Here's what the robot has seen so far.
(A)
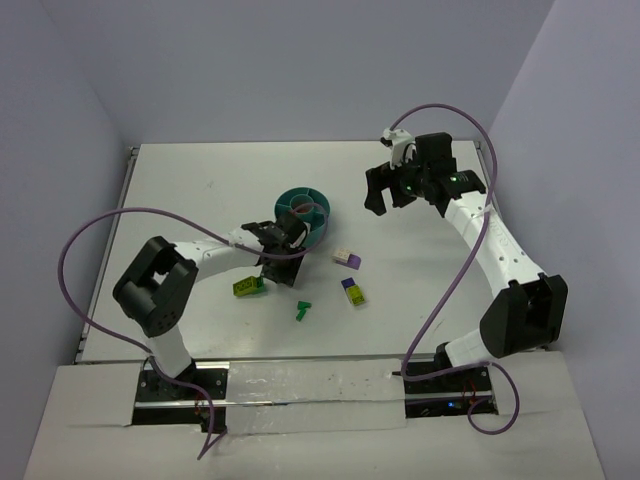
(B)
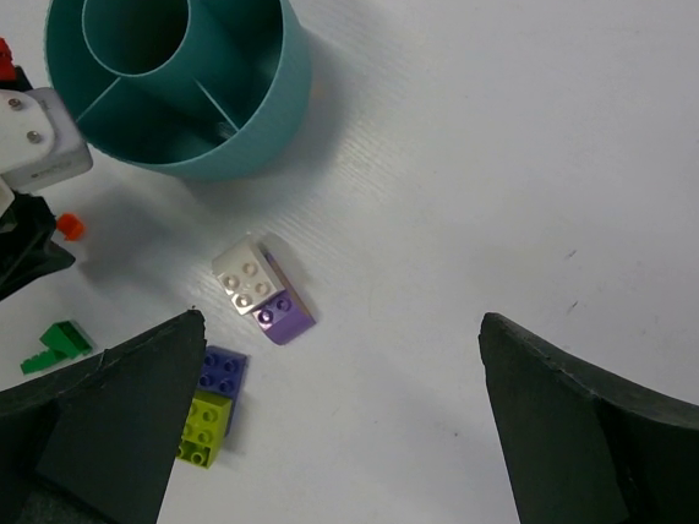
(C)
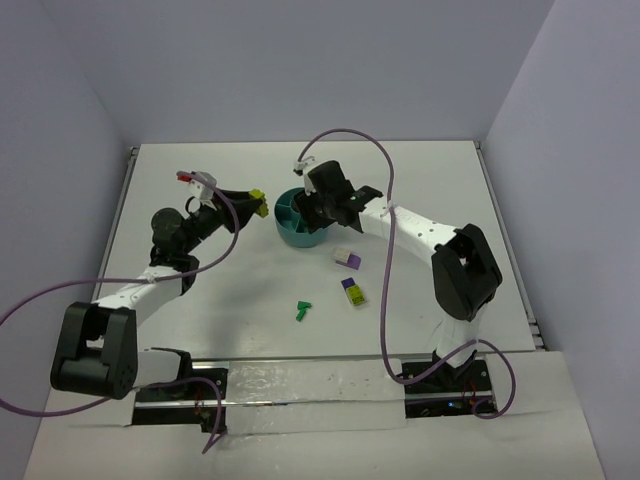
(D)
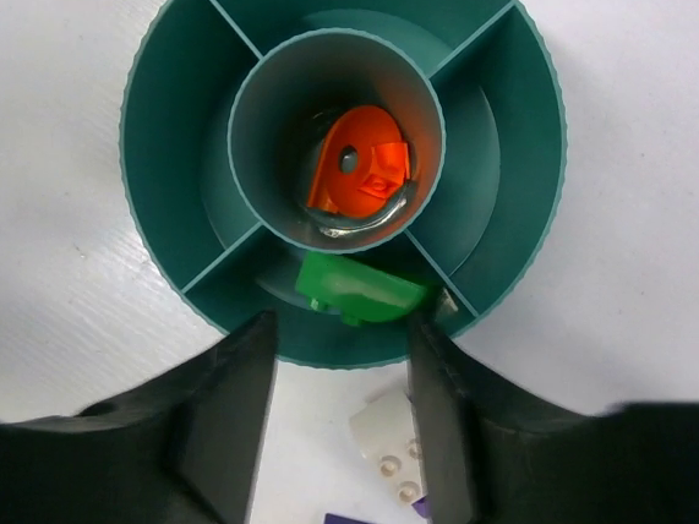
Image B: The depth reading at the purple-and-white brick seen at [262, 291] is 328 millimeters.
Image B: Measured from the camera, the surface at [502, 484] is 342 millimeters away.
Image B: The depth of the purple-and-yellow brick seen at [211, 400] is 350 millimeters.
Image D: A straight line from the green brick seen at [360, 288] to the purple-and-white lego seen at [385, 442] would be 87 millimeters long.
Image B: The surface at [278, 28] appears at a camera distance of 334 millimeters.
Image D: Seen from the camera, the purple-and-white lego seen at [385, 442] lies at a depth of 233 millimeters.
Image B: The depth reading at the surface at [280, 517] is 368 millimeters.
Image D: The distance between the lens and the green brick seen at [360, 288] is 194 millimeters.
